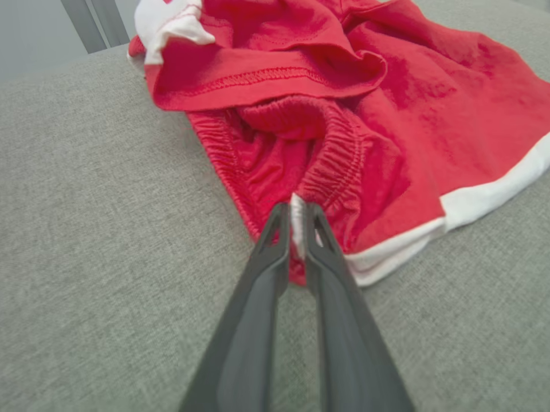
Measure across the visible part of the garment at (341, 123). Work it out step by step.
Physical size ≈ 20.1 cm
Edges: (136, 29), (507, 200)
Apparent size = √((507 − 136)² + (200 − 29)²) = 409 px
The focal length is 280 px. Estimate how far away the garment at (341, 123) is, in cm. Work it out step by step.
Distance = focal length × physical size ÷ apparent size = 280 × 20.1 ÷ 409 = 13.8 cm
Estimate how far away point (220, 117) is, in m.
0.132
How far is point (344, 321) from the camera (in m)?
0.063
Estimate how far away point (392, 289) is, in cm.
11.1
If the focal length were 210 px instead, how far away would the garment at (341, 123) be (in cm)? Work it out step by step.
Distance = focal length × physical size ÷ apparent size = 210 × 20.1 ÷ 409 = 10.3 cm
